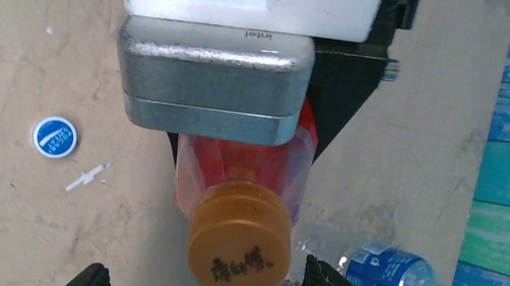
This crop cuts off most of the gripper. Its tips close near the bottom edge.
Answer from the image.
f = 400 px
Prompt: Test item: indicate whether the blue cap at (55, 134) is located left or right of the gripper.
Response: left

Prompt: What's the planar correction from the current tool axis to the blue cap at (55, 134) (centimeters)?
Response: left: 10.6, then down: 4.8

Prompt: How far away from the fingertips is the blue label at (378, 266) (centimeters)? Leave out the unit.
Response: 28.3

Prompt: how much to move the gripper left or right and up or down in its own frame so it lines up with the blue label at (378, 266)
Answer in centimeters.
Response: right: 14.3, then down: 16.7

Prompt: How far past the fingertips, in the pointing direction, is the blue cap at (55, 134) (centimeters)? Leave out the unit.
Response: 17.9

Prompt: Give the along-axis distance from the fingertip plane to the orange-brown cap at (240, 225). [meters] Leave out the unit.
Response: 0.011

